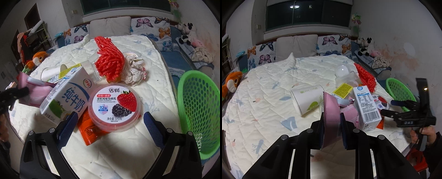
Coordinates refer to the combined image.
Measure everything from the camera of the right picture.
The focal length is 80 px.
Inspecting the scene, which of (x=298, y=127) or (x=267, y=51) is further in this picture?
(x=267, y=51)

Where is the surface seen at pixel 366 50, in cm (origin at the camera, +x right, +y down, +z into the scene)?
(55.7, -68.5, 114.7)

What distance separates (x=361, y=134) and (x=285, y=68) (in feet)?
1.45

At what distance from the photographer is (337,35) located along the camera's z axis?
1.03 m

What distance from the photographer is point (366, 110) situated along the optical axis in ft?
0.54

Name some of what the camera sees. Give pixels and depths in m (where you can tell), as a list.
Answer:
- white milk carton [366,107]: 0.170 m
- orange plush toy [231,82]
- yellow-labelled packet [343,90]: 0.228 m
- paper cup [306,97]: 0.195 m
- white quilt [269,85]: 0.294 m
- pink snack bag [332,110]: 0.112 m

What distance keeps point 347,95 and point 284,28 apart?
6.527 ft

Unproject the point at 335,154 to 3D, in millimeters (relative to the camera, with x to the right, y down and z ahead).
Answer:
(9, 133, 153)

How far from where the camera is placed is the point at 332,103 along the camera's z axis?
114 millimetres

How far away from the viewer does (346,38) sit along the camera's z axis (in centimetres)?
107.9

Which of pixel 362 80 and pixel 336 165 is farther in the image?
pixel 362 80

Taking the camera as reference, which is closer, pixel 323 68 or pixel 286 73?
pixel 286 73

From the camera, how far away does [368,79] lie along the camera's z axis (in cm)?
24.3

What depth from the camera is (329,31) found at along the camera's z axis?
1574 mm

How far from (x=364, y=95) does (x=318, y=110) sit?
13.1cm

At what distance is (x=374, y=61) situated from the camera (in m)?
1.01

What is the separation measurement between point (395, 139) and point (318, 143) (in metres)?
0.25

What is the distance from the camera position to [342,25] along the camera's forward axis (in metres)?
1.61
